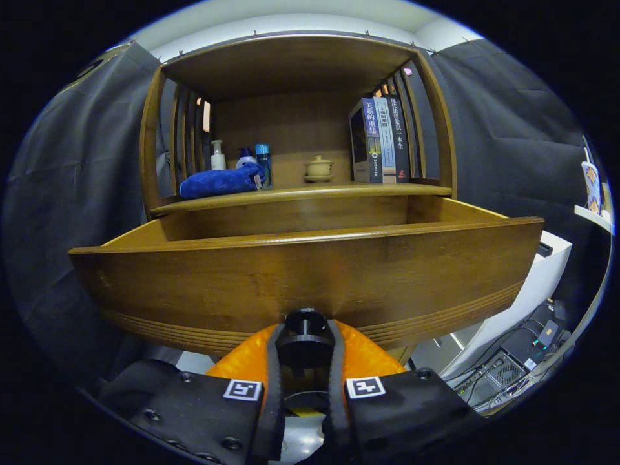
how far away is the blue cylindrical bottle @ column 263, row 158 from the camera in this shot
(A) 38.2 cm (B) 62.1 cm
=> (B) 62.1 cm
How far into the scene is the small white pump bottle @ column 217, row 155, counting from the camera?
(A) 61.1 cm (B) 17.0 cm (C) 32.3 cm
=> (A) 61.1 cm
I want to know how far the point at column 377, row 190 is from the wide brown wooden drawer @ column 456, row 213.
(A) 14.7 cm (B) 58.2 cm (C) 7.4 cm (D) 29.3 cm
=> (A) 14.7 cm
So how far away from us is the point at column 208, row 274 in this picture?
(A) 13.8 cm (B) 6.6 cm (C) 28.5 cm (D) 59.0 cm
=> (A) 13.8 cm
